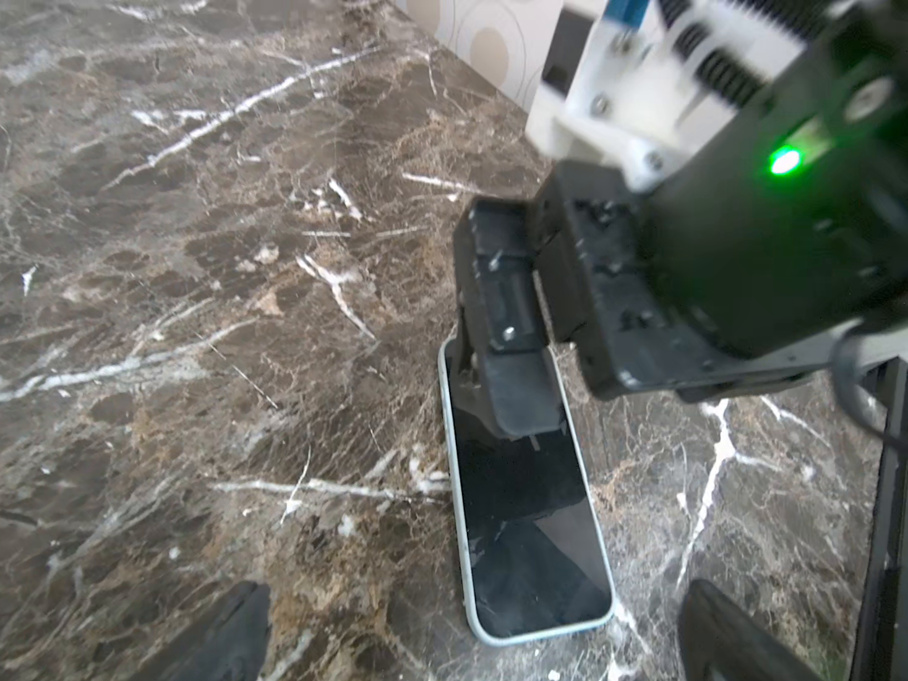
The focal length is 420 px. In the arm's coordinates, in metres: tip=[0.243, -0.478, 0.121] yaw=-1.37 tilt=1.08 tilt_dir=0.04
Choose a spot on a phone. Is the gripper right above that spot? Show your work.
Phone: at (530, 532)
Spot straight below the gripper: (395, 640)
Gap right in the picture ≈ 0.062 m
Gap up in the picture ≈ 0.044 m
Picture right, in the arm's axes = (cos(yaw), sin(yaw)) = (cos(-1.37), sin(-1.37)) = (0.199, -0.980)
Picture up, in the arm's axes = (-sin(yaw), cos(yaw)) = (0.980, 0.199)
Move = gap right × picture right + gap up × picture up = 0.062 × (0.199, -0.980) + 0.044 × (0.980, 0.199) = (0.055, -0.052) m
Target = tip + move = (0.243, -0.478) + (0.055, -0.052) = (0.298, -0.530) m
Length of the move = √(0.055² + (-0.052)²) = 0.076 m
Lined up (within 0.02 m)? 0.076 ≥ 0.02, so no
